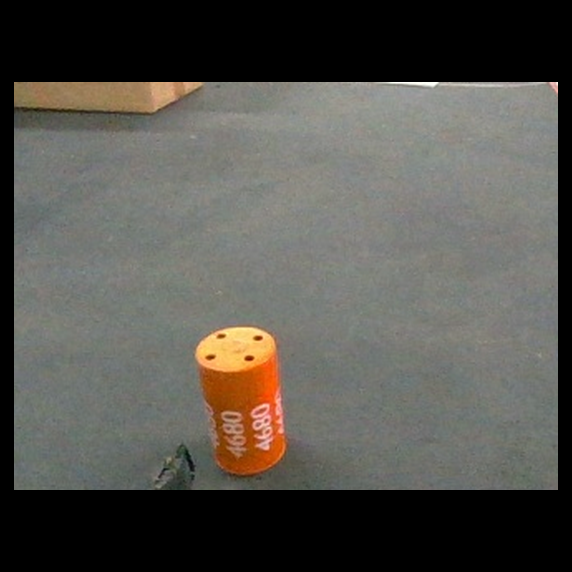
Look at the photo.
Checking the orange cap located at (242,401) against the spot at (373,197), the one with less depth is the orange cap located at (242,401).
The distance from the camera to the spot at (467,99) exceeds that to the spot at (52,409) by 32.6 inches.
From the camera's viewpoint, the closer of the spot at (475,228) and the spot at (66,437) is the spot at (66,437).
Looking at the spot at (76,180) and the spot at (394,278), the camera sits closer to the spot at (394,278).
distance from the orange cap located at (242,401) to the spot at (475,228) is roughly 18.0 inches
